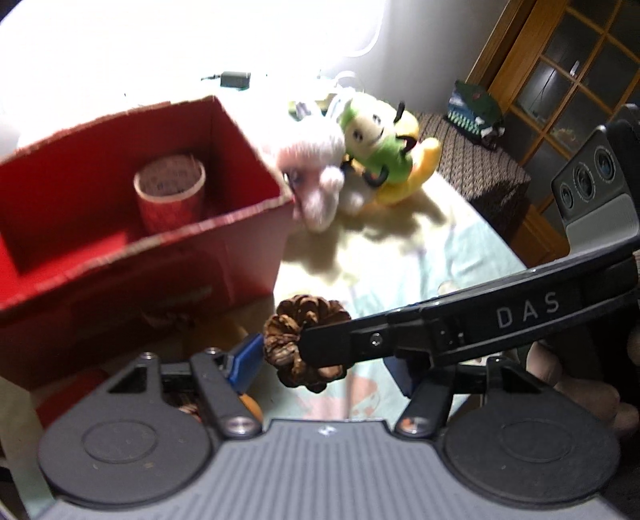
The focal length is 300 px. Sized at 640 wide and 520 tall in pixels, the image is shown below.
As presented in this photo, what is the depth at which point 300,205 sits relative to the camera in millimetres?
311

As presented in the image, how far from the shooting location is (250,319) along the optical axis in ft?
0.897

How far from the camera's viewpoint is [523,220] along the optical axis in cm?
129.5

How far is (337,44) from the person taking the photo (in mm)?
674

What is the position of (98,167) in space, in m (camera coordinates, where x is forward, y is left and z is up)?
(0.235, 0.248, 0.105)

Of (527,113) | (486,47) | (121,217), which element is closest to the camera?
(121,217)

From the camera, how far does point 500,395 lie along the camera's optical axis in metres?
0.065

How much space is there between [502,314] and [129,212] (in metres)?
0.376

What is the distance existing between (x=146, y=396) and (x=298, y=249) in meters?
0.282

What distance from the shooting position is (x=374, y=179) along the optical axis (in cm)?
34.5

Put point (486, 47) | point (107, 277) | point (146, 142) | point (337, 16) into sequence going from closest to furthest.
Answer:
point (107, 277) → point (146, 142) → point (337, 16) → point (486, 47)

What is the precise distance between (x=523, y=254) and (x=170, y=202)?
162.4 cm

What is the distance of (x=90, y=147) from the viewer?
213mm

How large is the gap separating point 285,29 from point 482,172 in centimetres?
78.5

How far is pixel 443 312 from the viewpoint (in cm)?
8.1

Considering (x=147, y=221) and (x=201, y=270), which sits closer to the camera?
(x=201, y=270)

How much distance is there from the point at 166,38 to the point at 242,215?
580 mm

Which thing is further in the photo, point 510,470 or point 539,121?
point 539,121

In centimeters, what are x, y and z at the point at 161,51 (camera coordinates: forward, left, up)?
(43.4, 35.5, 45.5)

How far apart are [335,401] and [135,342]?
184 mm

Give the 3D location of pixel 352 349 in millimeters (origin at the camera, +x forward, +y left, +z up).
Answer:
(120, -10, -35)

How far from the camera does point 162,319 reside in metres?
0.198

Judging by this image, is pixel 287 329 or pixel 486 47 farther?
pixel 486 47
